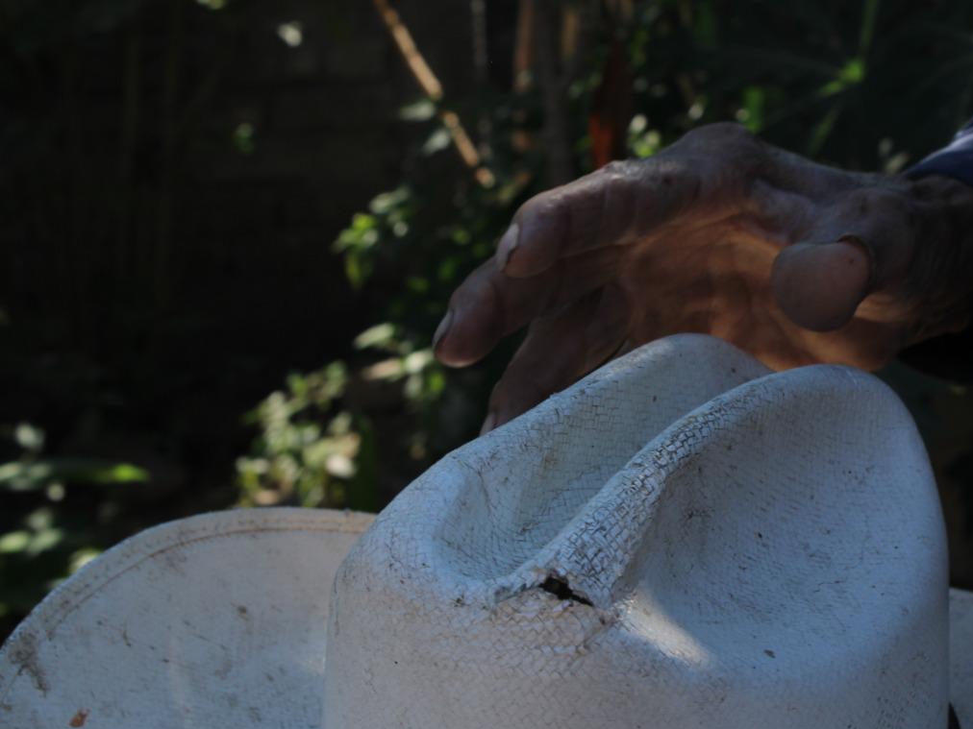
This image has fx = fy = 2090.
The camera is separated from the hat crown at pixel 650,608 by 56.8 cm.
